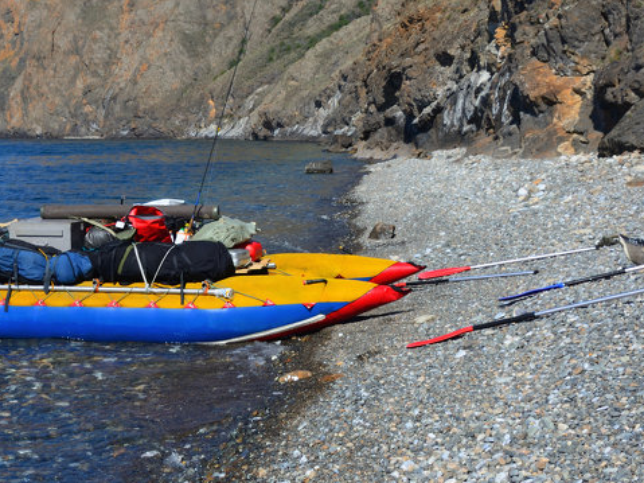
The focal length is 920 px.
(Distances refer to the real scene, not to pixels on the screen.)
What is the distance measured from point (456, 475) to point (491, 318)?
172 inches

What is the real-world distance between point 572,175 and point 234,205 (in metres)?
11.0

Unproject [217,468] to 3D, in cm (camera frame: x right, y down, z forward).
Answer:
(-96, 205, 843)

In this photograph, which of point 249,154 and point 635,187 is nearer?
point 635,187

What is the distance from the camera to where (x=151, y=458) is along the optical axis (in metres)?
8.89

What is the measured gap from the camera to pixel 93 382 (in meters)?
11.3

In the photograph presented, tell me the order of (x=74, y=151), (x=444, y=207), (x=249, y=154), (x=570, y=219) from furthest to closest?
1. (x=74, y=151)
2. (x=249, y=154)
3. (x=444, y=207)
4. (x=570, y=219)

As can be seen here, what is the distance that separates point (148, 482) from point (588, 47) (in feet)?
69.0

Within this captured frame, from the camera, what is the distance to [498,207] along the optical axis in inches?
749

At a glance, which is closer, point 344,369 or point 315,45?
point 344,369

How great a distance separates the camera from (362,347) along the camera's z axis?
38.2 feet

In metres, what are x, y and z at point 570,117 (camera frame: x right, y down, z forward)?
(6.77, -3.42, 25.65)

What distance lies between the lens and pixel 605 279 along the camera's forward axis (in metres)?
11.3

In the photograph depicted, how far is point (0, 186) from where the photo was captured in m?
40.6

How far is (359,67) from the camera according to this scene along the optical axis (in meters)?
58.6

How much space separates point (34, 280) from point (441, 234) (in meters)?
7.99

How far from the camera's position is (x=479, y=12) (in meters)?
36.7

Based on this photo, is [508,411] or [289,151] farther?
[289,151]

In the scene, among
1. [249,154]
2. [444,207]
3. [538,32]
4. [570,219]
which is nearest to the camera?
[570,219]

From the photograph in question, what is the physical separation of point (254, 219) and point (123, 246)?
1036 centimetres

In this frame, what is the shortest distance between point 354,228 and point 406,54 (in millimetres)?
22110

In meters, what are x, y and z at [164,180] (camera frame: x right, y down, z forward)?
(-6.89, -2.66, 39.77)

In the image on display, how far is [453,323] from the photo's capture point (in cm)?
1149
